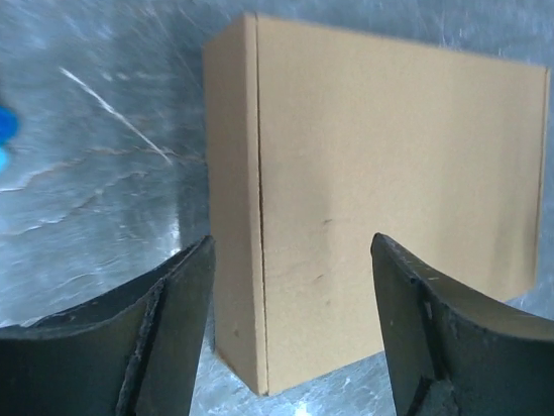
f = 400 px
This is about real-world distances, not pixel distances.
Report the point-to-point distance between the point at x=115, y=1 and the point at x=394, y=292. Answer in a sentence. The point at x=115, y=1 and the point at x=394, y=292 sit about 0.191 meters from each other.
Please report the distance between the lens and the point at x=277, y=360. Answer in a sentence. In this image, the depth of the point at x=277, y=360 is roughly 0.198 meters.
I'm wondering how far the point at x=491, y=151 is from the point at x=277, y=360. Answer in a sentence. Measured in 3D, the distance from the point at x=277, y=360 to the point at x=491, y=151 is 0.201 meters.
